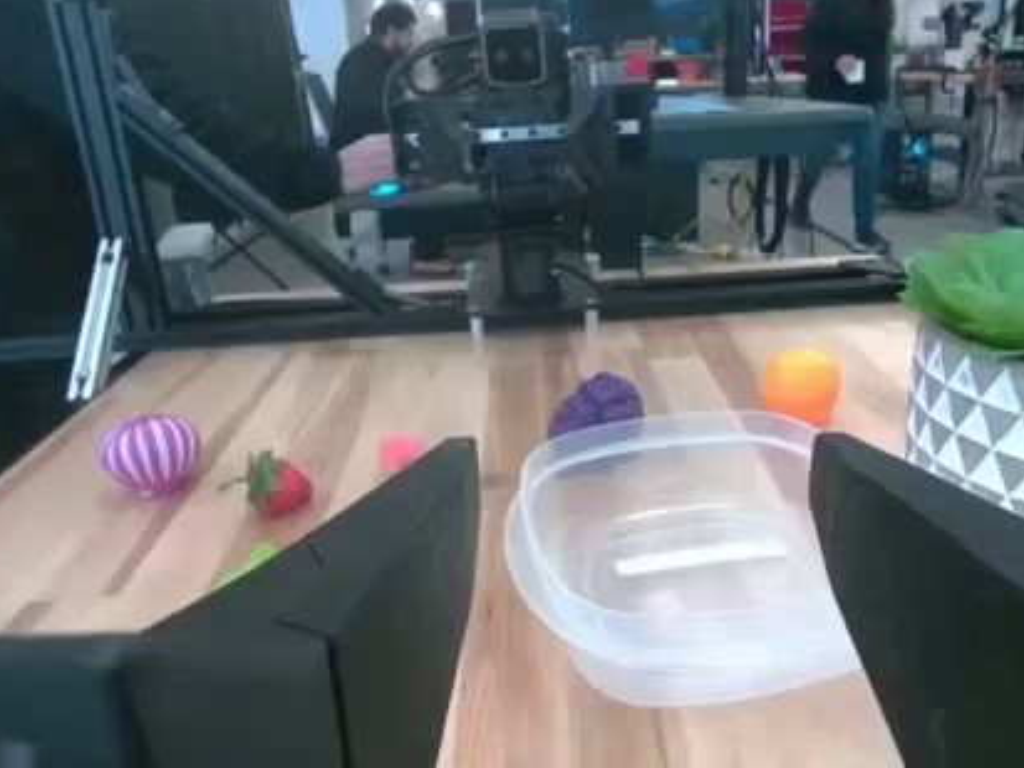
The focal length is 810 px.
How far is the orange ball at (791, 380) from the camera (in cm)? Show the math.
True span ≈ 4.8 cm
Opposite edges: (766, 372), (837, 395)
Span in the image = sqrt((837 - 766)^2 + (395 - 372)^2) = 75 px
Distance = focal length * true span / span in the image = 810 * 4.8 / 75 = 51.8 cm
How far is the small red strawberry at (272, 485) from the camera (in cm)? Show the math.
True span ≈ 3.7 cm
Opposite edges: (248, 469), (301, 505)
Span in the image = sqrt((301 - 248)^2 + (505 - 469)^2) = 64 px
Distance = focal length * true span / span in the image = 810 * 3.7 / 64 = 46.8 cm
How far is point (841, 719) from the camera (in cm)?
30.6
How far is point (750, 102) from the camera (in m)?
1.35
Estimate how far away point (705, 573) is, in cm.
39.1
